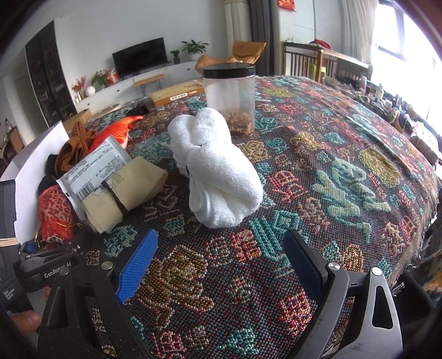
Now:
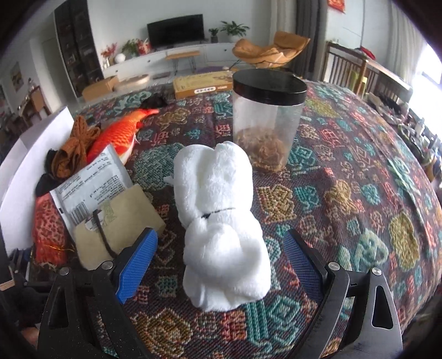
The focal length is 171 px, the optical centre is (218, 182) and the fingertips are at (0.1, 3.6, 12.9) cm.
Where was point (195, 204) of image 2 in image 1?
[190, 141]
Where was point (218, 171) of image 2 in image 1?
[202, 121]
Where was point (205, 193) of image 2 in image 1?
[195, 134]
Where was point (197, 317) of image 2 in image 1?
[208, 245]
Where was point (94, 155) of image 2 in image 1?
[95, 148]
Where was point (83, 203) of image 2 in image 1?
[89, 182]
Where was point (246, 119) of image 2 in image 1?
[216, 100]
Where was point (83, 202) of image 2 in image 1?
[90, 182]
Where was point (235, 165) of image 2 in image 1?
[213, 117]
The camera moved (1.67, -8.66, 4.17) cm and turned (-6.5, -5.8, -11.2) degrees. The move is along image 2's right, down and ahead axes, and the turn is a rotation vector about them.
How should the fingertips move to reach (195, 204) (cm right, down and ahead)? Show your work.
In image 1: (190, 141)
Lens distortion: small
With the camera's turn undone = (190, 141) rotated by (6.5, 5.8, 11.2) degrees = (217, 117)
Parallax in y = 117 - 204 = -87 px
Pixels from centre = 117 - 182 = -65 px
Depth = (focal length * move down - pixels from centre * move ahead) / parallax = (171 * (-8.66) - (-65) * 4.17) / (-87) = (-1480.86 - (-271.05)) / (-87) = -1209.81 / (-87) = 13.9 cm
Right of the camera = (x - centre x) * depth / focal length = (195 - 218) * 13.9 / 171 = -1.9 cm
Down from the camera = (y - centre y) * depth / focal length = (204 - 182) * 13.9 / 171 = 1.8 cm
Offset = (right, down, depth) - fingertips = (-1.9, 1.8, 13.9) - (0.1, 3.6, 12.9) = (-2.0, -1.8, 1.0) cm
Would the fingertips close on that exact spot? maybe
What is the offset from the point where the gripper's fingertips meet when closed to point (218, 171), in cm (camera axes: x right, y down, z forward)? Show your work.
In image 1: (202, 121)
Lens distortion: small
With the camera's turn undone = (202, 121) rotated by (6.5, 5.8, 11.2) degrees = (234, 98)
Parallax in y = 98 - 171 = -73 px
Pixels from centre = 98 - 182 = -84 px
Depth = (focal length * move down - pixels from centre * move ahead) / parallax = (171 * (-8.66) - (-84) * 4.17) / (-73) = (-1480.86 - (-350.28)) / (-73) = -1130.58 / (-73) = 15.5 cm
Right of the camera = (x - centre x) * depth / focal length = (218 - 218) * 15.5 / 171 = 0.0 cm
Down from the camera = (y - centre y) * depth / focal length = (171 - 182) * 15.5 / 171 = -1.0 cm
Offset = (right, down, depth) - fingertips = (0.0, -1.0, 15.5) - (0.1, 3.6, 12.9) = (-0.1, -4.6, 2.6) cm
Would the fingertips close on that exact spot? no
